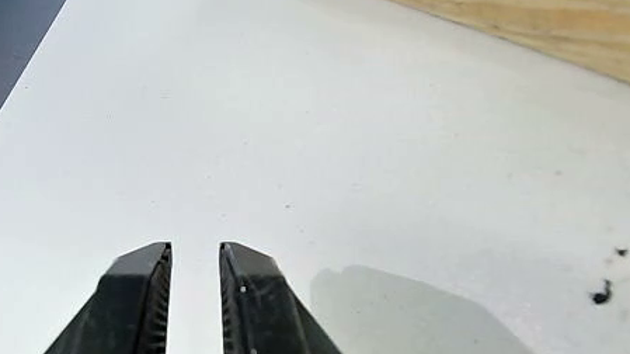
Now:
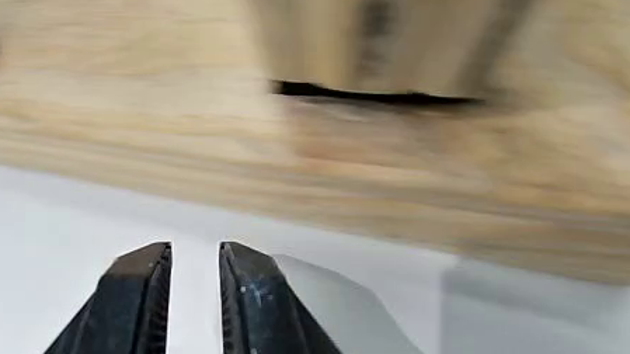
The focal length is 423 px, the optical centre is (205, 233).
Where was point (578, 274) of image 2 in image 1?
out of view
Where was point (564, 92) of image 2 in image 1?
out of view
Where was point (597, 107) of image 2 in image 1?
out of view
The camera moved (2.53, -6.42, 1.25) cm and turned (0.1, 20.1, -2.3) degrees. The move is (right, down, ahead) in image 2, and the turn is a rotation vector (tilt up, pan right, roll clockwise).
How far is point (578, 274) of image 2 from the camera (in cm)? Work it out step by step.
In image 1: out of view, so can't triangulate
Depth by eye ≈ 9.3 cm
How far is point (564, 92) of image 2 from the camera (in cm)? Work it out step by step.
In image 1: out of view, so can't triangulate
Depth by eye ≈ 8.2 cm
